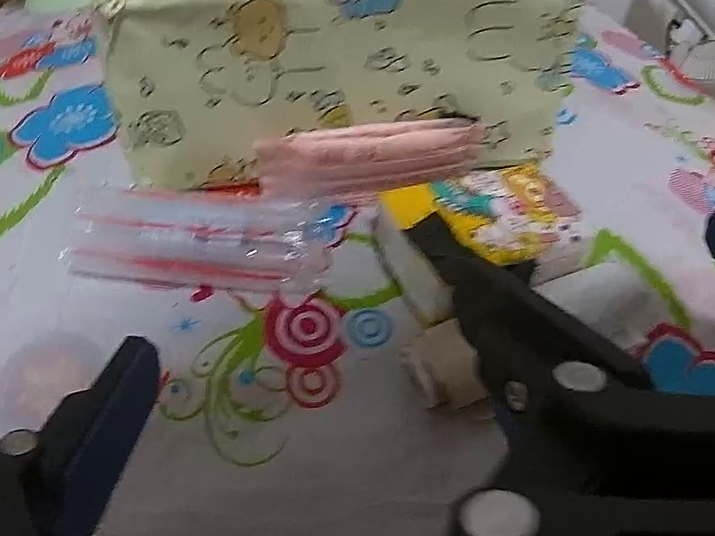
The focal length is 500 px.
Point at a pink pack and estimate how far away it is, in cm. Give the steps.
Position in the image: (363, 164)
Opposite edges: (257, 175), (478, 147)
Span in the image = √((478 − 257)² + (175 − 147)²) = 223 px
True span ≈ 9.4 cm
Distance = focal length × true span / span in the image = 500 × 9.4 / 223 = 21.1 cm
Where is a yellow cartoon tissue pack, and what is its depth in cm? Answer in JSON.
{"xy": [509, 212], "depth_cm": 17.5}
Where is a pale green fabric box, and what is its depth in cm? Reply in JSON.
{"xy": [339, 50], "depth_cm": 17.6}
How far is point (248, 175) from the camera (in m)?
0.21
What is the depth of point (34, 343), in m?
0.16
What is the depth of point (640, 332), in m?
0.16
